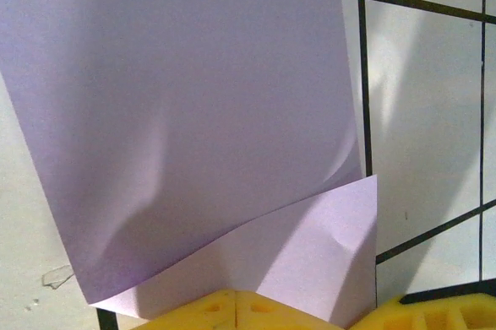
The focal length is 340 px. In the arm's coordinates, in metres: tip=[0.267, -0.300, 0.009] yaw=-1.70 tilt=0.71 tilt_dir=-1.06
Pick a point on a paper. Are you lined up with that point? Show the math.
Paper: at (183, 108)
Spot straight below the gripper: (228, 305)
Error right in the image ≈ -0.014 m
Error up in the image ≈ 0.054 m
Image right, in the arm's axes = (cos(yaw), sin(yaw)) = (cos(-1.70), sin(-1.70)) = (-0.129, -0.992)
Image up, in the arm's axes = (-sin(yaw), cos(yaw)) = (0.992, -0.129)
Move = error right × image right + error up × image up = -0.014 × (-0.129, -0.992) + 0.054 × (0.992, -0.129) = (0.055, 0.007) m
Target = tip + move = (0.267, -0.300) + (0.055, 0.007) = (0.322, -0.293) m
Distance to move = √(0.055² + 0.007²) = 0.055 m
Lined up (within 0.02 m)? 0.055 ≥ 0.02, so no
